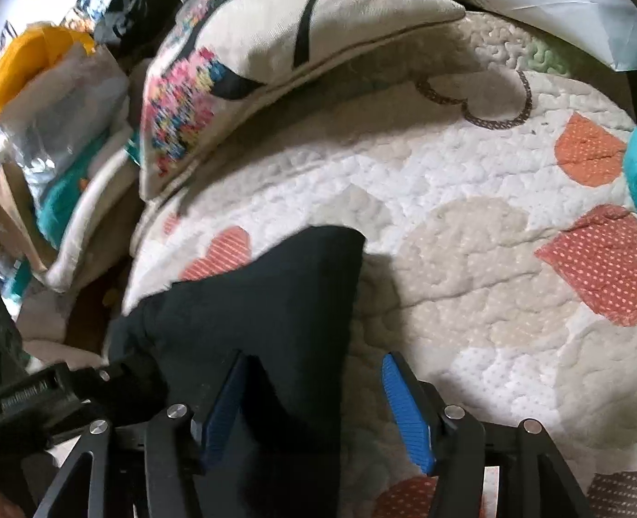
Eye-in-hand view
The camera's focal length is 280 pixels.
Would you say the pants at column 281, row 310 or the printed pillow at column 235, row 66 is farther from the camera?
the printed pillow
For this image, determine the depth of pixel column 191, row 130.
23.7 centimetres
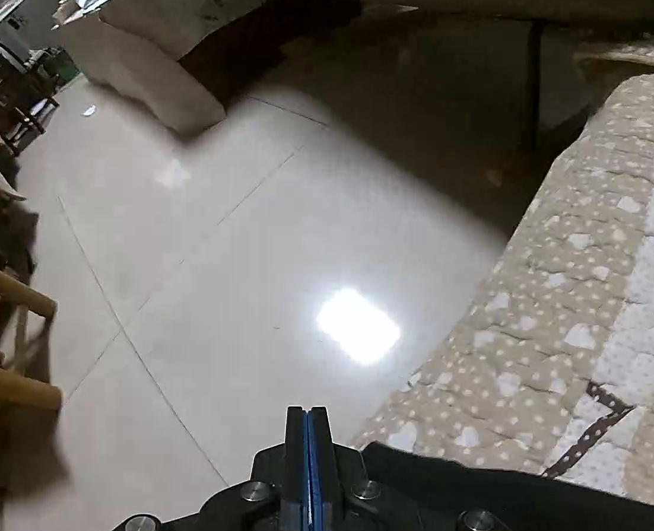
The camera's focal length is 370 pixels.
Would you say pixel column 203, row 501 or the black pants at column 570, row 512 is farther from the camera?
pixel column 203, row 501
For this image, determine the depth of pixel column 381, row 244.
56.1 centimetres
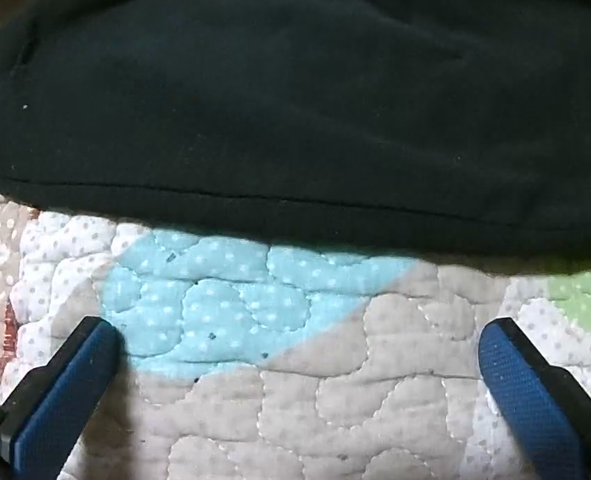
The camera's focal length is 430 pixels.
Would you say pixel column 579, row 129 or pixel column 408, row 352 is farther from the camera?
pixel column 579, row 129
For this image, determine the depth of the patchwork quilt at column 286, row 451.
9.4 centimetres
